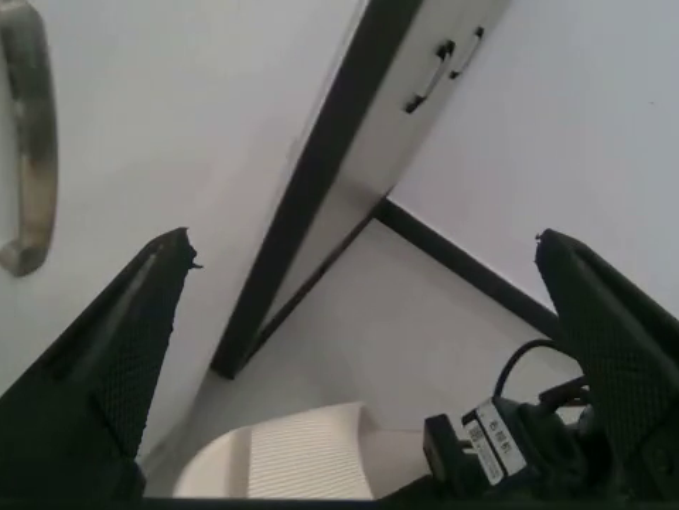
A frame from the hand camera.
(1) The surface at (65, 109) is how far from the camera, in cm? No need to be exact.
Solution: 19
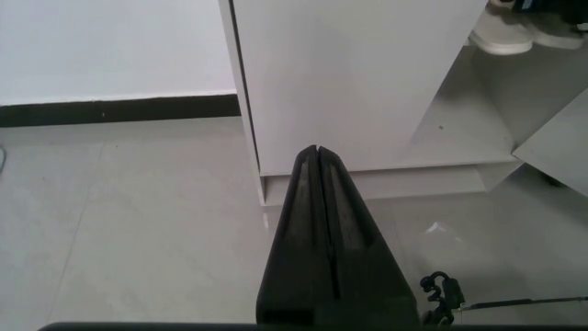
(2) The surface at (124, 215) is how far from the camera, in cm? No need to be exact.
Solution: 67
